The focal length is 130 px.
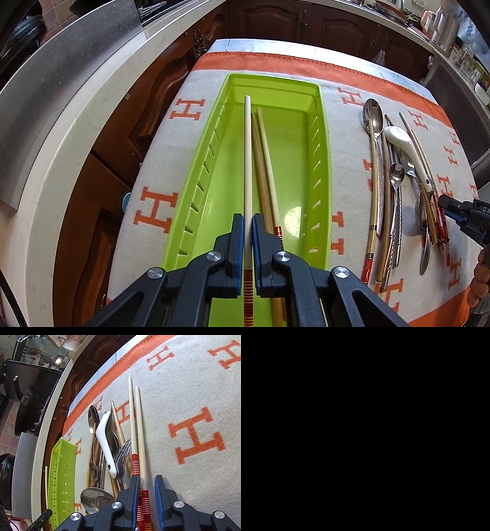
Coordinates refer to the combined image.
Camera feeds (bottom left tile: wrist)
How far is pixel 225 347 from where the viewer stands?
0.098 m

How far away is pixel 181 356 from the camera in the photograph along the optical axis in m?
0.151

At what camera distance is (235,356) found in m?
0.087

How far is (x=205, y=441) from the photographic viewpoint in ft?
0.318

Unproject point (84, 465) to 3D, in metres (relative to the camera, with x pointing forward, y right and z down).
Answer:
(0.264, -0.077, 0.065)

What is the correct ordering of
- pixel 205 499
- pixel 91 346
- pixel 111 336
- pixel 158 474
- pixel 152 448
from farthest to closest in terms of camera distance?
pixel 91 346 → pixel 111 336 → pixel 152 448 → pixel 158 474 → pixel 205 499

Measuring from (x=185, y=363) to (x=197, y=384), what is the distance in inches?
1.71

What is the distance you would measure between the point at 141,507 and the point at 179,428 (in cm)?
8.6

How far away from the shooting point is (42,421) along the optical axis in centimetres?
58.9

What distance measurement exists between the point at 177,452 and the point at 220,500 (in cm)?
6.0

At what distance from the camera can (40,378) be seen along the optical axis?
2.489ft

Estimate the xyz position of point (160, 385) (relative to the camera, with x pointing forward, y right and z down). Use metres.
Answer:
(0.163, 0.050, -0.064)

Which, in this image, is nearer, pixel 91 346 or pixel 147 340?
pixel 147 340

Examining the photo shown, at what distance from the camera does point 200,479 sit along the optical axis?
0.294 ft

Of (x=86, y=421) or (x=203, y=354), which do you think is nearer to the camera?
(x=203, y=354)

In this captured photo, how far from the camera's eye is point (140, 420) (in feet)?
0.548

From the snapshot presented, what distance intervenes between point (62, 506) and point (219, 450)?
0.300m
